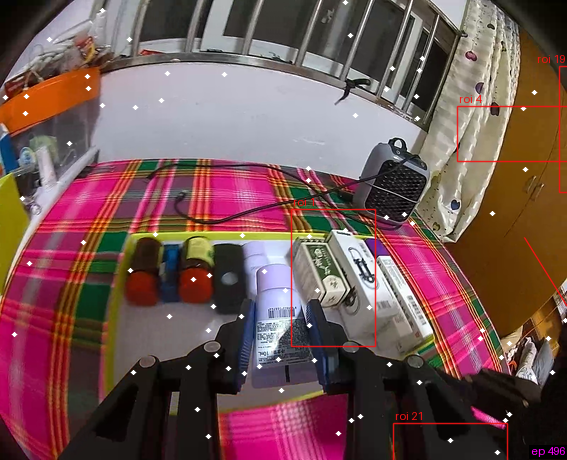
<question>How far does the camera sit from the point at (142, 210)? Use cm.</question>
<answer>24.4 centimeters.</answer>
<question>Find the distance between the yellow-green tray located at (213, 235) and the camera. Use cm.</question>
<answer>19.8 centimeters.</answer>
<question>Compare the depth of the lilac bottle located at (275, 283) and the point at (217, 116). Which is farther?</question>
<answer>The point at (217, 116).</answer>
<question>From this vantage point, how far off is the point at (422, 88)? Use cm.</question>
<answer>52.8 centimeters.</answer>
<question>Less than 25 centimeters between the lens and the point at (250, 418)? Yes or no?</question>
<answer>Yes.</answer>
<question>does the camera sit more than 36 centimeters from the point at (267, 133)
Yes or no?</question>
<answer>Yes.</answer>
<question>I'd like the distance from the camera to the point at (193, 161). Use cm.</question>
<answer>36.0 centimeters.</answer>
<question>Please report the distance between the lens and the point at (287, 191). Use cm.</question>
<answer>35.3 centimeters.</answer>
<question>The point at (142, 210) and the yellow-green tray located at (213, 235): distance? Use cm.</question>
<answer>13.4 centimeters.</answer>
